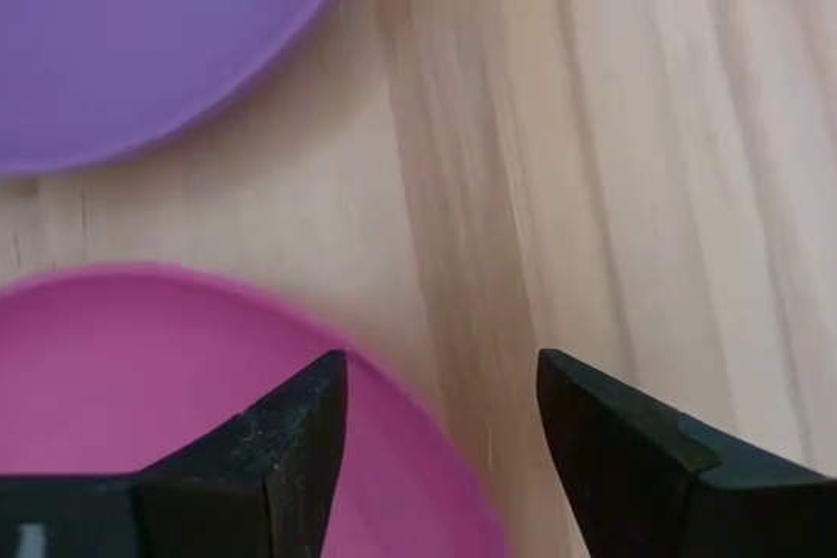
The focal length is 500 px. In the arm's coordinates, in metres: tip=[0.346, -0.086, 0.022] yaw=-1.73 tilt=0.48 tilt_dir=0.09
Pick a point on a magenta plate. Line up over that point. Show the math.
Magenta plate: at (99, 361)
Going straight down, the gripper lands at: (453, 359)
Offset right in the image ≈ -0.099 m
Offset up in the image ≈ -0.001 m
Image right, in the arm's axes = (cos(yaw), sin(yaw)) = (cos(-1.73), sin(-1.73)) = (-0.159, -0.987)
Image up, in the arm's axes = (-sin(yaw), cos(yaw)) = (0.987, -0.159)
Move = offset right · image right + offset up · image up = -0.099 · (-0.159, -0.987) + (-0.001) · (0.987, -0.159) = (0.015, 0.098) m
Goal = tip + move = (0.346, -0.086) + (0.015, 0.098) = (0.361, 0.012) m
Distance to move = √(0.015² + 0.098²) = 0.099 m
Already lined up (within 0.02 m)? 0.099 ≥ 0.02, so no
